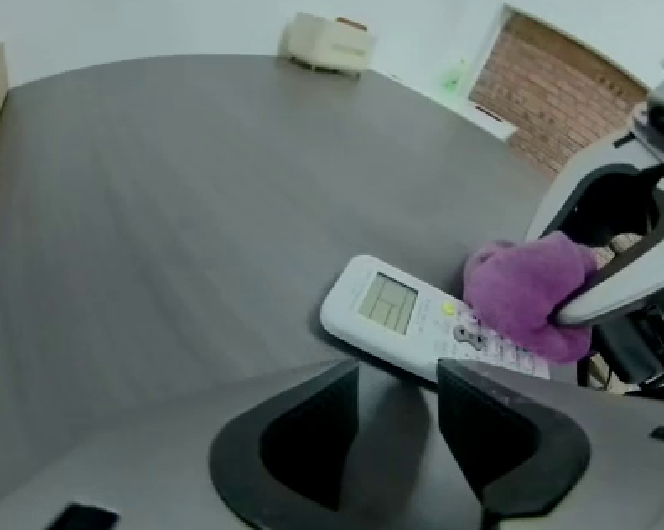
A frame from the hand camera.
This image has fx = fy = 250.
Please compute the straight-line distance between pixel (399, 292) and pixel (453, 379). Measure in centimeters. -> 5.4 centimeters
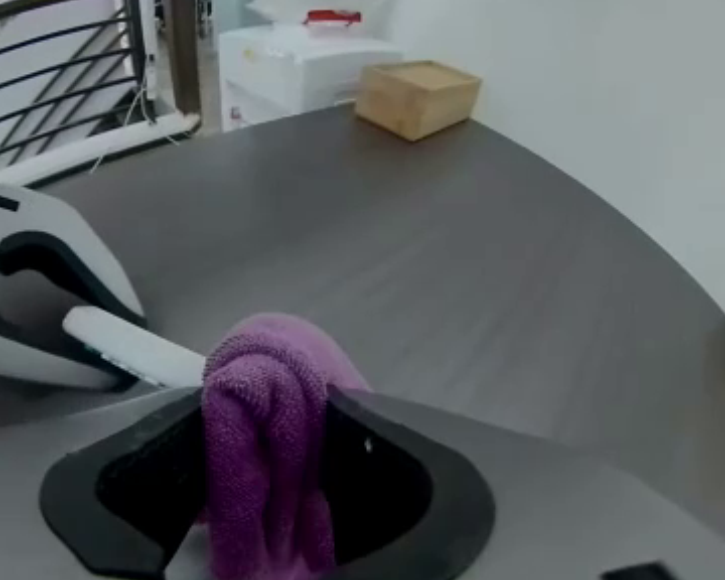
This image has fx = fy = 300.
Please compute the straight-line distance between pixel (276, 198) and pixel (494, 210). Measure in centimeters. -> 25.3 centimeters
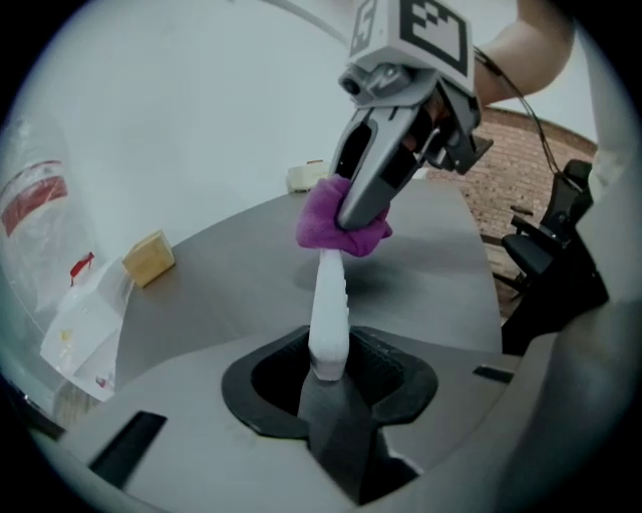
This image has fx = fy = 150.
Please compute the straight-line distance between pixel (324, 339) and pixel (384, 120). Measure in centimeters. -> 13.9 centimeters
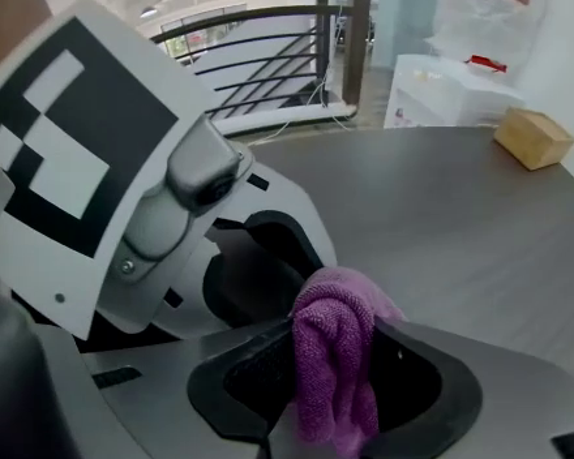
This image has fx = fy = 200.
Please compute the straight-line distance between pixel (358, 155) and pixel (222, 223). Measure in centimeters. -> 22.3 centimeters
